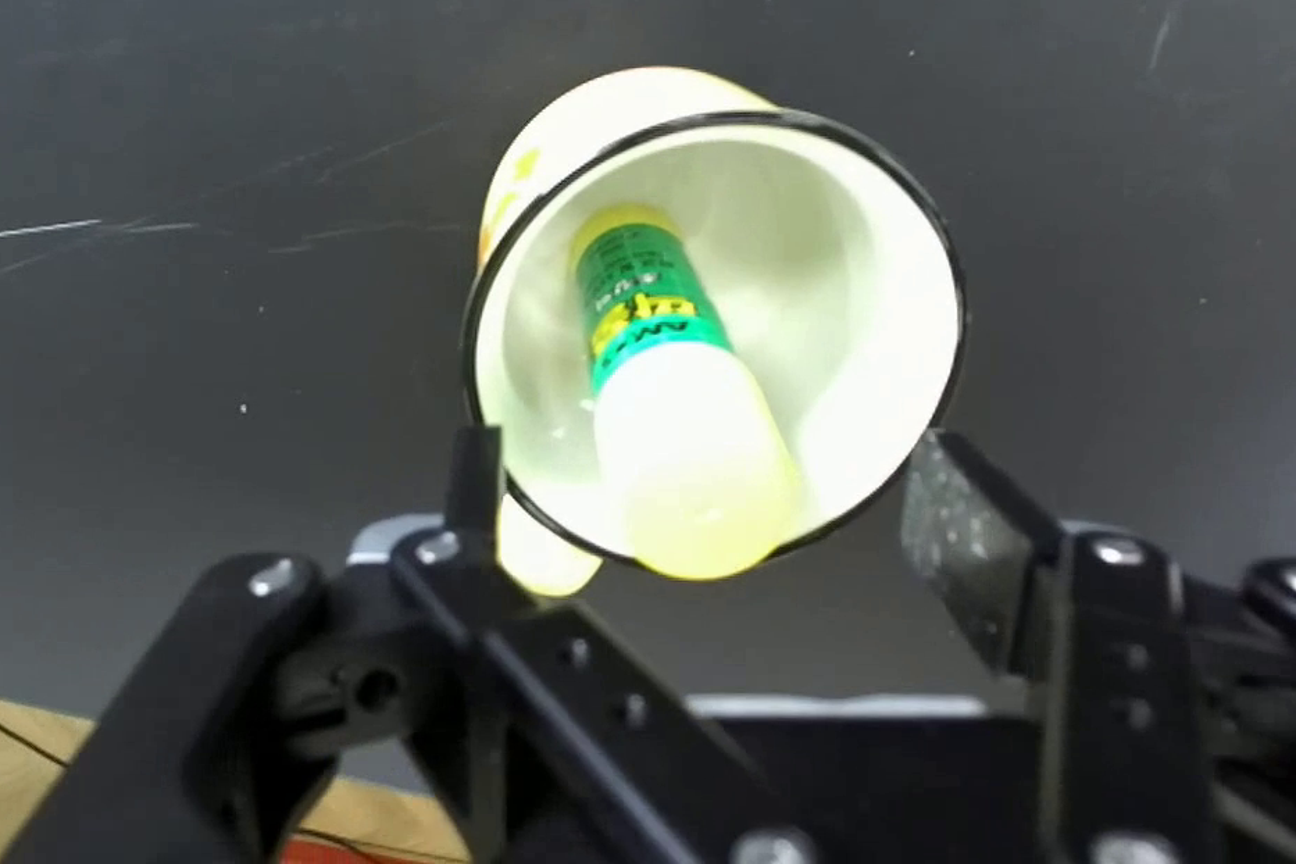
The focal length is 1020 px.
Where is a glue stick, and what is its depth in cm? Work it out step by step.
Location: (699, 477)
Edges: (594, 424), (739, 361)
Apparent size = sqrt((739 - 594)^2 + (424 - 361)^2) = 158 px
Real size ≈ 2.8 cm
Distance from the camera = focal length * real size / apparent size = 1020 * 2.8 / 158 = 18.1 cm
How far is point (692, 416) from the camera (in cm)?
17.5
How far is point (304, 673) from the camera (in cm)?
10.9
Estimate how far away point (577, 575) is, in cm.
23.0
